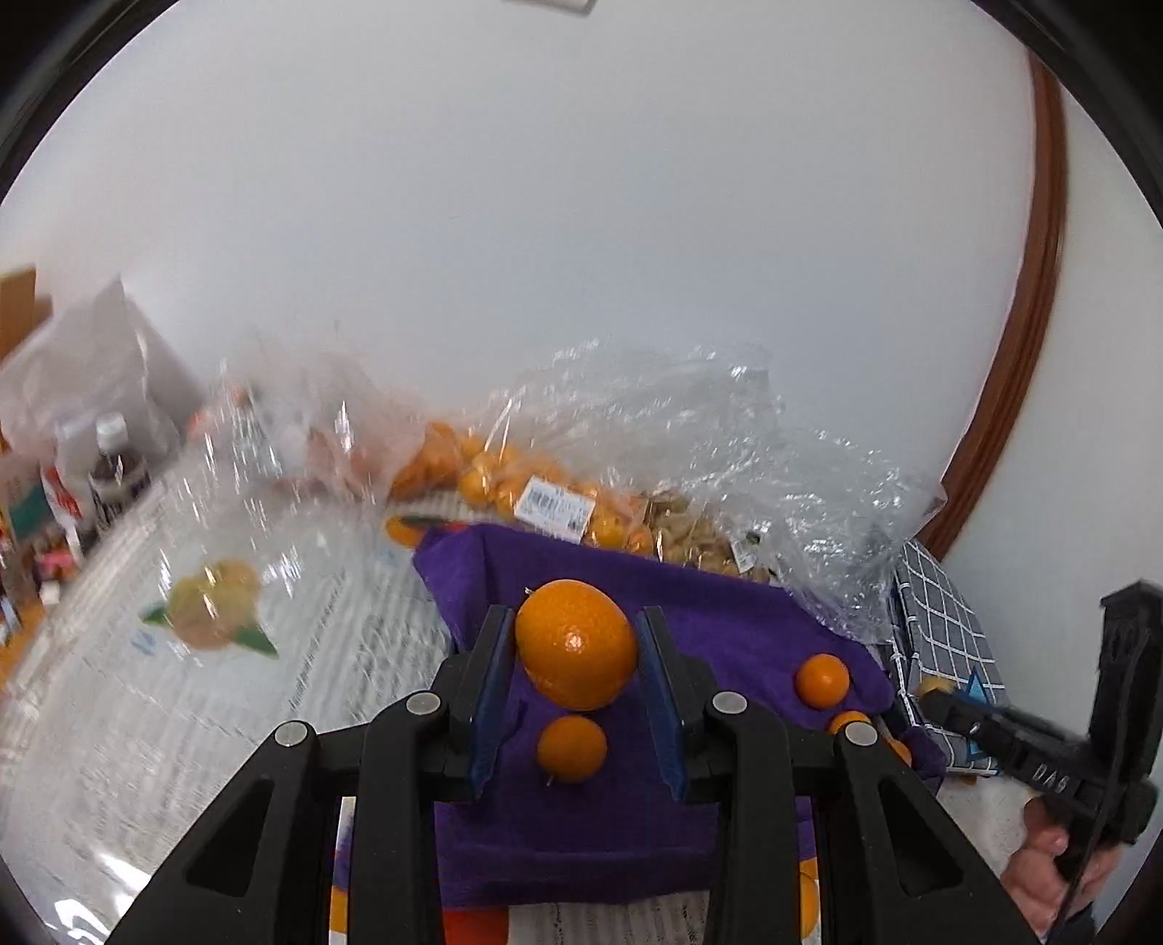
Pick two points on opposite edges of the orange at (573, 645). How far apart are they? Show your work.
True size ≈ 3.1 cm
Edges: (534, 685), (615, 604)
Size in pixels = √((615 - 534)² + (685 - 604)²) = 115 px
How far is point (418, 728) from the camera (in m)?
0.07
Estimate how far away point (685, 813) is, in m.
0.18
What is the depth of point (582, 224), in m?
0.35
